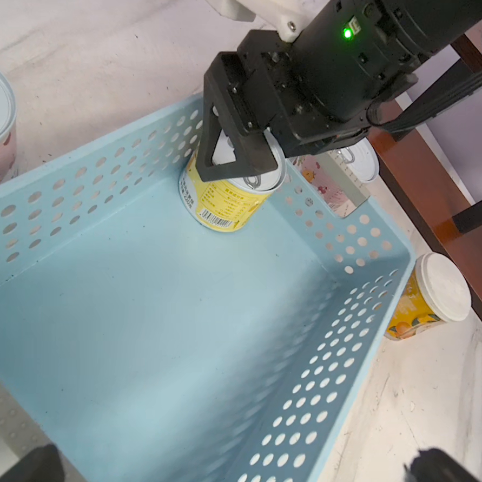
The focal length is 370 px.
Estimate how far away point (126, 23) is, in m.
0.384
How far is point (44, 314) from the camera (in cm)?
23.6
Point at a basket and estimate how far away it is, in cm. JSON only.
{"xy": [161, 344], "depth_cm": 26.6}
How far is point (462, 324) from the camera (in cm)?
46.8
